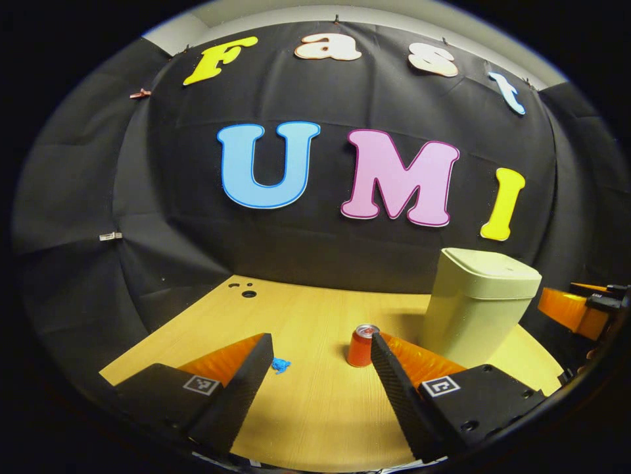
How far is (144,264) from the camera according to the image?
636mm

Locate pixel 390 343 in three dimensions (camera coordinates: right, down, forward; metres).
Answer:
(0.053, 0.086, 0.124)

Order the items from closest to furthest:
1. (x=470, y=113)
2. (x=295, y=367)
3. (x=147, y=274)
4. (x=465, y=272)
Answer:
(x=465, y=272) → (x=295, y=367) → (x=470, y=113) → (x=147, y=274)

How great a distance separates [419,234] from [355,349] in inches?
17.59

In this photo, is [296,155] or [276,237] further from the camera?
[276,237]

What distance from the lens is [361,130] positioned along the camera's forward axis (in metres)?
0.544

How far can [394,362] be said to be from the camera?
98mm

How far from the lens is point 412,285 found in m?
0.698

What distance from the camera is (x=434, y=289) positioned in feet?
1.428

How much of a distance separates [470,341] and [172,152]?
1117mm

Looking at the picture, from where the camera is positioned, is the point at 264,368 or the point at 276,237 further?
the point at 276,237

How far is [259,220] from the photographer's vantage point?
0.683 metres

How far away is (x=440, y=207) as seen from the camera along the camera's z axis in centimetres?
57.1

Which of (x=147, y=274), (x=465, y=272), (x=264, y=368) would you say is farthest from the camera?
(x=147, y=274)

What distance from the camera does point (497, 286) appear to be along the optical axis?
24.8 cm

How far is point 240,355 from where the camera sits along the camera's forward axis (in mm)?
110

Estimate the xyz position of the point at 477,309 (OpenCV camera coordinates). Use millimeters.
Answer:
(288, 144, 271)

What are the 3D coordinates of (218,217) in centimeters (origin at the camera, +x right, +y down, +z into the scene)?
(-34.7, -8.1, 69.4)

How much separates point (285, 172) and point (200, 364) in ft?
1.988

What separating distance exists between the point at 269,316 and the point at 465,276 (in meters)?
0.531

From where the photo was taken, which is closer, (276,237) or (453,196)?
(453,196)

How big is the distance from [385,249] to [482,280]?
1.339 ft

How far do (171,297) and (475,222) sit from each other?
47.16 inches
